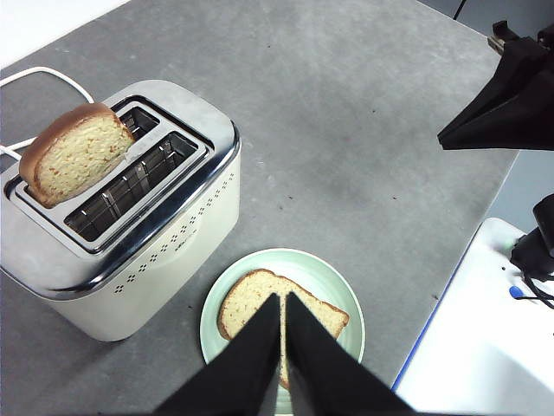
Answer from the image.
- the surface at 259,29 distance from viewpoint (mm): 817
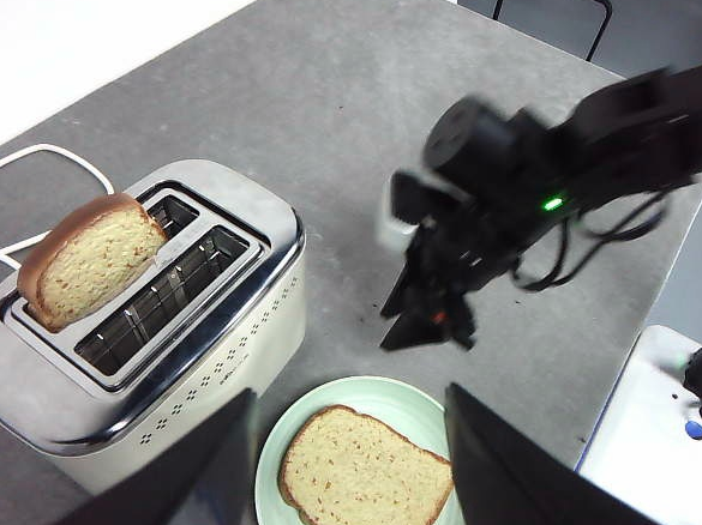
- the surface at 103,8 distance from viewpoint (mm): 770
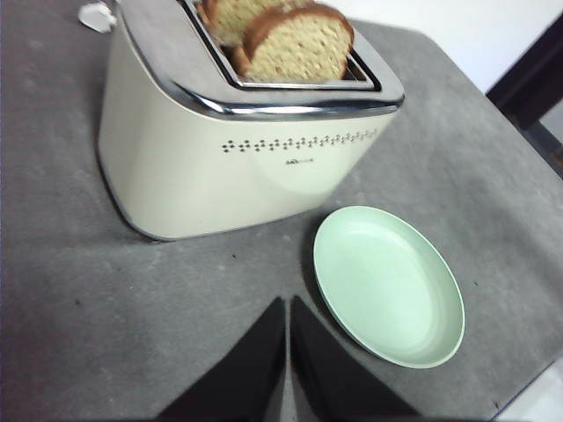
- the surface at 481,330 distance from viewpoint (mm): 510
